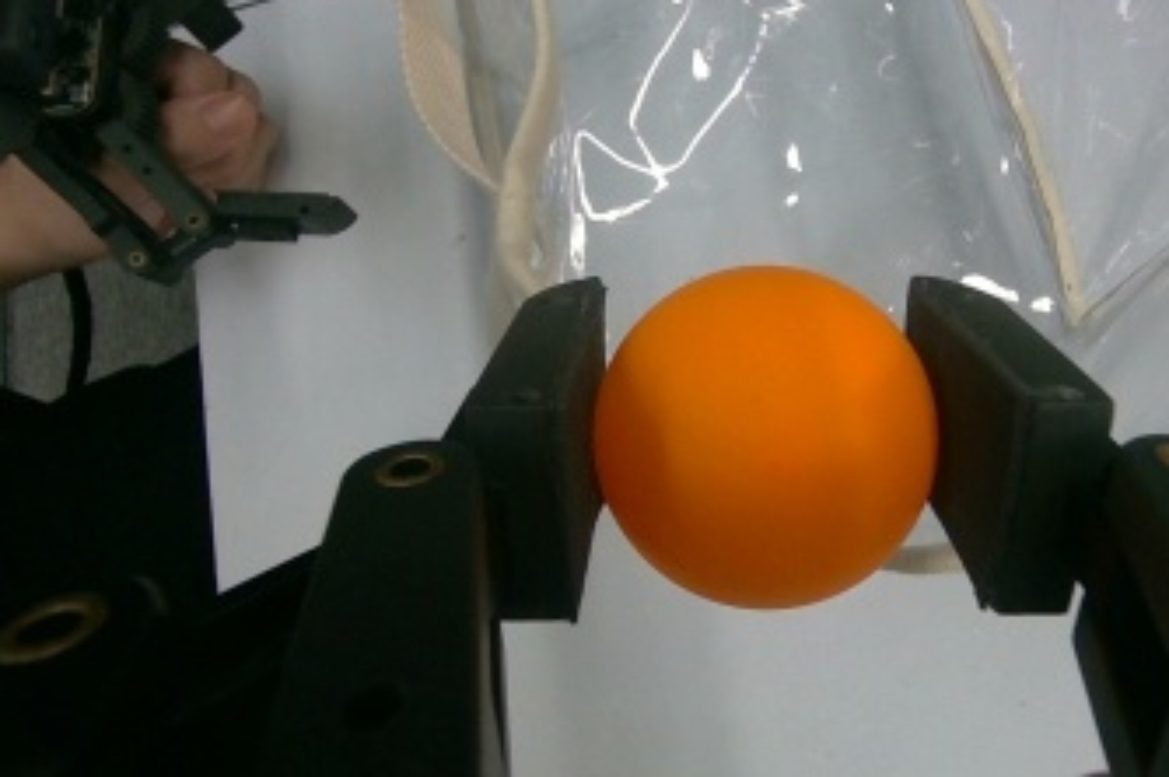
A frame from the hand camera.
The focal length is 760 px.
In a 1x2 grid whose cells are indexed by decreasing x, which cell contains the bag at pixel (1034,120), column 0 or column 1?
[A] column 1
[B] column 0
[B]
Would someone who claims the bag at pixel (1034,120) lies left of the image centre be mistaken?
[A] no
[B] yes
[B]
